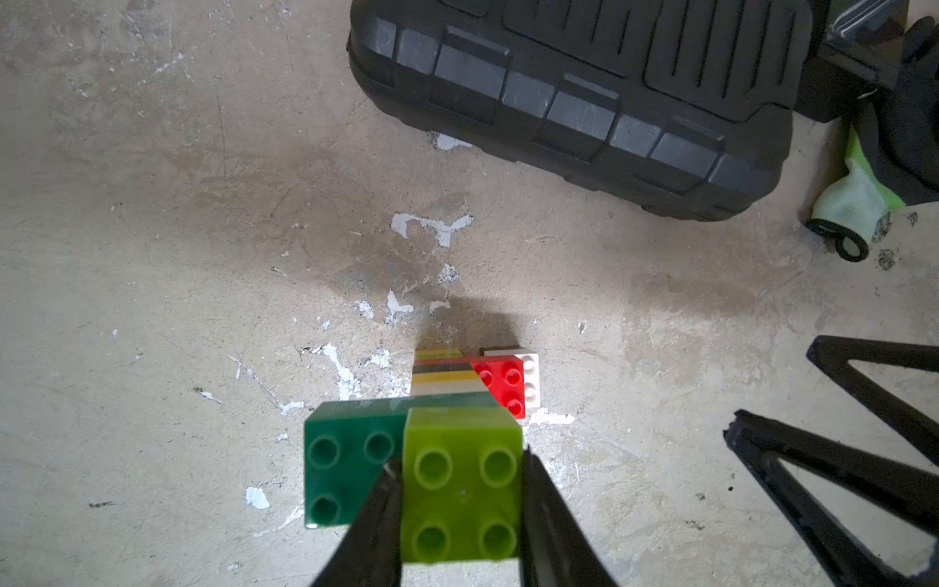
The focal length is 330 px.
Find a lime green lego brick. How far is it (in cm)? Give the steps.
Position in the image: (461, 508)
Edge pixels: (404, 483), (521, 486)
Span in the image = √((521 − 404)² + (486 − 483)²) = 117 px
Actual span ≈ 2.9 cm
Distance from the camera = focal length × actual span ÷ span in the image = 330 × 2.9 ÷ 117 = 8.2 cm
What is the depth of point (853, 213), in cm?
26.8
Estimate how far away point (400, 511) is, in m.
0.08
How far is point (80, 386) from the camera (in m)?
0.21
